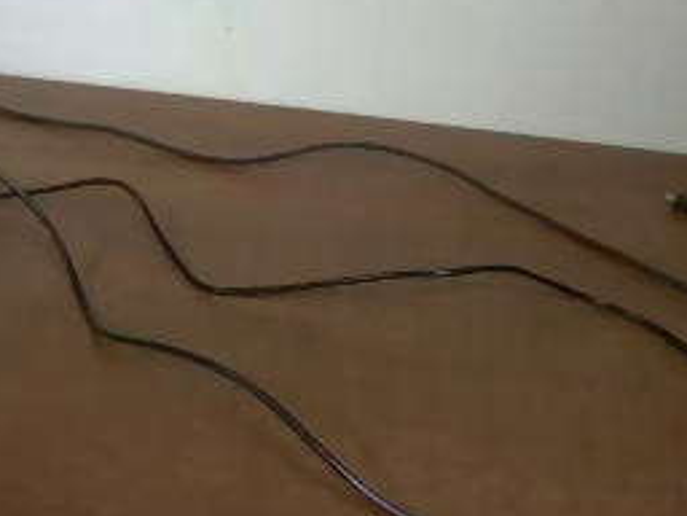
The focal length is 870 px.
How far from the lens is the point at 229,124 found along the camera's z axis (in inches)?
22.86

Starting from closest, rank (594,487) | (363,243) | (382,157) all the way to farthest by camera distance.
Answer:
(594,487) < (363,243) < (382,157)

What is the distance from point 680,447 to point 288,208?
23.7 centimetres

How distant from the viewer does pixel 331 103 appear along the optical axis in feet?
2.03

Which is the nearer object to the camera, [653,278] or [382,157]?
[653,278]

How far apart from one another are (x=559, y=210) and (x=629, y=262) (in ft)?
0.20

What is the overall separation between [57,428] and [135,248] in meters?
0.13

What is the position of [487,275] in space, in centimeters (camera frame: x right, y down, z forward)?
(7.5, 0.9, 46.1)

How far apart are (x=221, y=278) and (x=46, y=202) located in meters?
0.12

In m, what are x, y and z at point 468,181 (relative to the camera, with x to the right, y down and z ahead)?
(0.078, -0.049, 0.549)

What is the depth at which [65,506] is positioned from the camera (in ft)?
1.00

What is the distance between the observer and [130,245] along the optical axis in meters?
0.44

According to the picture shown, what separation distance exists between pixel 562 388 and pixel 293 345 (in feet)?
0.39

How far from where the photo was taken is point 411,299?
43.3 centimetres

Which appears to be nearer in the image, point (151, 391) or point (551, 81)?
point (151, 391)

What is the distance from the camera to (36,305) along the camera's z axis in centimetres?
39.4

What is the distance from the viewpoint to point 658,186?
0.57m

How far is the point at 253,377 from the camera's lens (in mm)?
372

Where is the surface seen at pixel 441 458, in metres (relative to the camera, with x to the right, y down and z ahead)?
(0.038, 0.077, 0.345)

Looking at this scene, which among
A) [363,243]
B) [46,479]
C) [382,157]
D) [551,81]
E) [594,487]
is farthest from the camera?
[551,81]

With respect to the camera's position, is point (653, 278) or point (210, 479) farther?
point (653, 278)

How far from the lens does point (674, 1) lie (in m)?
0.57

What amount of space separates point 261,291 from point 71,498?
144 mm
